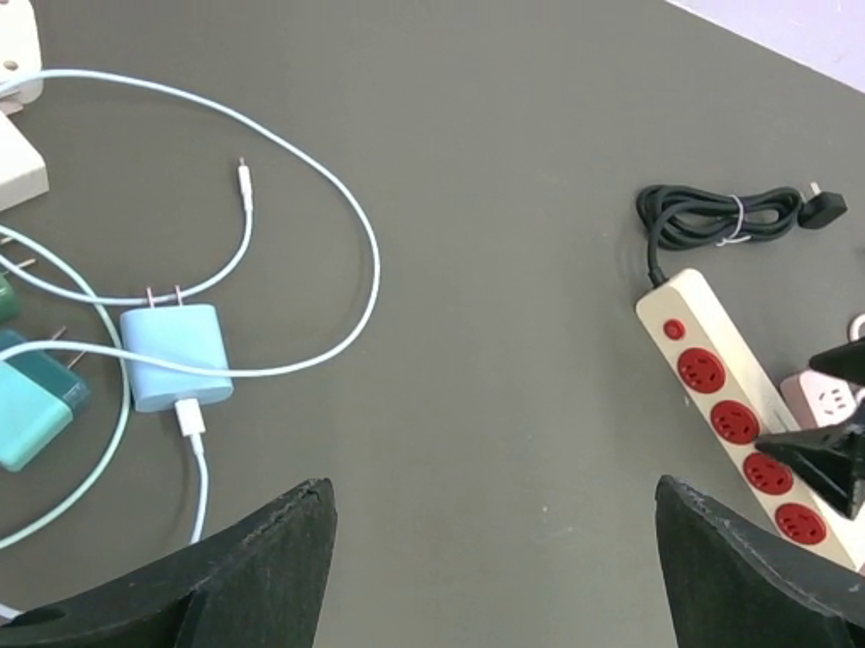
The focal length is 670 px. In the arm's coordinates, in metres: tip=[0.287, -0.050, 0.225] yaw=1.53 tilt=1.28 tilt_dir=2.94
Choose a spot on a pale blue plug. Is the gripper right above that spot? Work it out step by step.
Pale blue plug: pixel (184, 335)
Spot straight below the gripper: (292, 583)
Offset right in the picture ≈ -0.068 m
Offset up in the picture ≈ 0.105 m
Picture right, in the arm's axes = (cos(yaw), sin(yaw)) = (cos(1.53), sin(1.53)) = (0.041, 0.999)
Picture up, in the arm's axes = (-sin(yaw), cos(yaw)) = (-0.999, 0.041)
Move = offset right × picture right + offset up × picture up = -0.068 × (0.041, 0.999) + 0.105 × (-0.999, 0.041) = (-0.108, -0.064) m
Target = tip + move = (0.287, -0.050) + (-0.108, -0.064) = (0.179, -0.114) m
Distance to move = √((-0.108)² + (-0.064)²) = 0.126 m
Lined up (within 0.02 m)? 0.126 ≥ 0.02, so no
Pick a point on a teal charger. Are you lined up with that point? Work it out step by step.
Teal charger: pixel (29, 397)
Spot straight below the gripper: (292, 583)
Offset right in the picture ≈ -0.121 m
Offset up in the picture ≈ 0.063 m
Picture right, in the arm's axes = (cos(yaw), sin(yaw)) = (cos(1.53), sin(1.53)) = (0.041, 0.999)
Picture up, in the arm's axes = (-sin(yaw), cos(yaw)) = (-0.999, 0.041)
Move = offset right × picture right + offset up × picture up = -0.121 × (0.041, 0.999) + 0.063 × (-0.999, 0.041) = (-0.068, -0.118) m
Target = tip + move = (0.287, -0.050) + (-0.068, -0.118) = (0.219, -0.168) m
Distance to move = √((-0.068)² + (-0.118)²) = 0.136 m
Lined up (within 0.02 m)? 0.136 ≥ 0.02, so no
